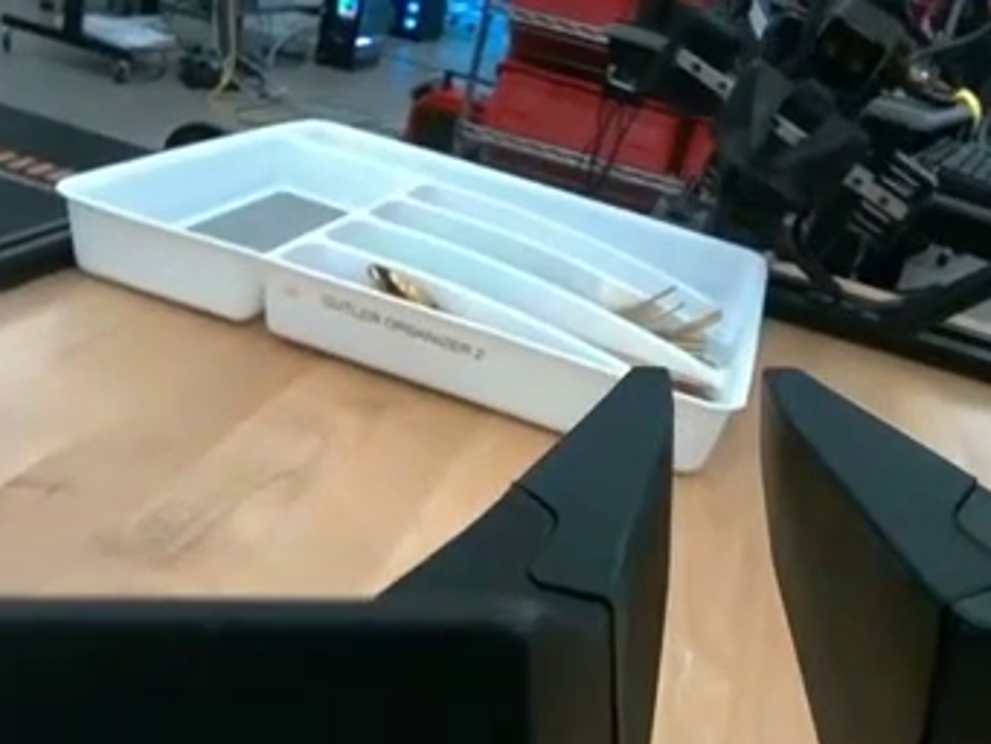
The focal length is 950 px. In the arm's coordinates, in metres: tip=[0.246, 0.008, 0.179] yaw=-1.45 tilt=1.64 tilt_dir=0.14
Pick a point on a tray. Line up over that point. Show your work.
Tray: at (329, 289)
Spot straight below the gripper: below the picture
Offset right in the picture ≈ -0.142 m
Offset up in the picture ≈ 0.359 m
Picture right, in the arm's axes = (cos(yaw), sin(yaw)) = (cos(-1.45), sin(-1.45)) = (0.121, -0.993)
Picture up, in the arm's axes = (-sin(yaw), cos(yaw)) = (0.993, 0.121)
Move = offset right · picture right + offset up · picture up = -0.142 · (0.121, -0.993) + 0.359 · (0.993, 0.121) = (0.339, 0.184) m
Target = tip + move = (0.246, 0.008) + (0.339, 0.184) = (0.585, 0.192) m
Distance to move = √(0.339² + 0.184²) = 0.386 m
Lined up before moving (within 0.02 m)? 0.386 ≥ 0.02, so no
